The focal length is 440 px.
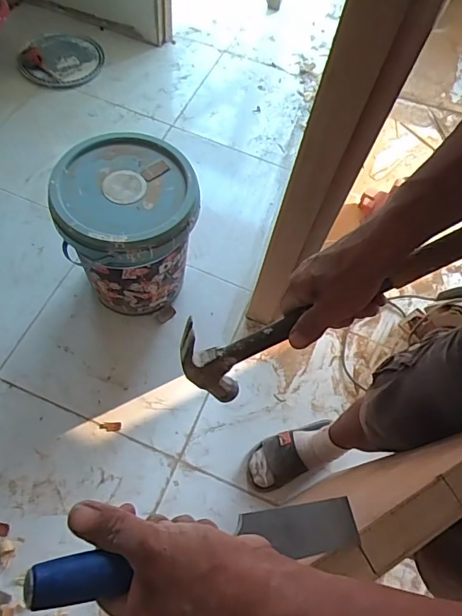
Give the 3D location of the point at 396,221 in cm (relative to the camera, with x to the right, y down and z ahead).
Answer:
(12.8, -6.6, 34.0)

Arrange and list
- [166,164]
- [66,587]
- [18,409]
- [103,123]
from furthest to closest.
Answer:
[103,123], [18,409], [166,164], [66,587]

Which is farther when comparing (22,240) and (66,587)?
(22,240)

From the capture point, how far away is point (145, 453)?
105.6 centimetres

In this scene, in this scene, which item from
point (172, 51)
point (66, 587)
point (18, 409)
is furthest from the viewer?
point (172, 51)

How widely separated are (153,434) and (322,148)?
2.497 ft

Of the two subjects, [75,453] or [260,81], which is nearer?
[75,453]

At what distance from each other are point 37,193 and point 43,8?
1128mm

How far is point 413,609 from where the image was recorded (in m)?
0.225

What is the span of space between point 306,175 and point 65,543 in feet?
2.968

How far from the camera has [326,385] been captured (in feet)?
3.849

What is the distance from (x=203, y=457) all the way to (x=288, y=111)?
1272 millimetres

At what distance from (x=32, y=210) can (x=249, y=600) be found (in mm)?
1394

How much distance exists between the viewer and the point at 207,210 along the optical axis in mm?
1414

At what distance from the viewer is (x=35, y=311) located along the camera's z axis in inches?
47.69

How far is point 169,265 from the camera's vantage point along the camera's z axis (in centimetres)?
104.4

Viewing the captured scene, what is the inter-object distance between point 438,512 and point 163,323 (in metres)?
0.906

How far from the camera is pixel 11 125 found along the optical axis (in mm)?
1591

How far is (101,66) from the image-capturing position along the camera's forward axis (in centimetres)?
175.4

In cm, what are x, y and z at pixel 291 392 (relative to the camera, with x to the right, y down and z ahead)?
(15.9, 22.1, 115.8)

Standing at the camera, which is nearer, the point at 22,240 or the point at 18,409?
the point at 18,409

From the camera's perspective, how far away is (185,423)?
43.21 inches

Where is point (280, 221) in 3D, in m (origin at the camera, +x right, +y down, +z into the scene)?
(0.099, -0.174, 0.882)
